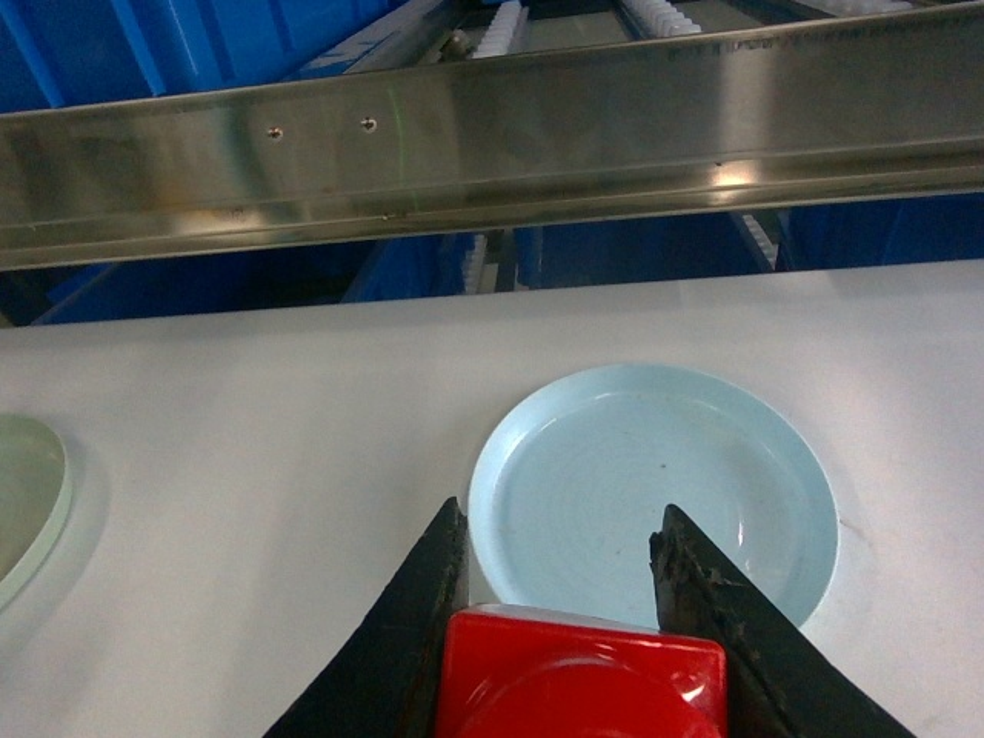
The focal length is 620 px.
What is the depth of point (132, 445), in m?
0.411
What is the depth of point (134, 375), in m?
0.460
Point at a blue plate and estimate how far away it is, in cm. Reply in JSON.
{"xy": [654, 492], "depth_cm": 33.5}
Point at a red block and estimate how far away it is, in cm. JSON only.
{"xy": [583, 680], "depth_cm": 6.4}
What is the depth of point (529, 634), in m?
0.070
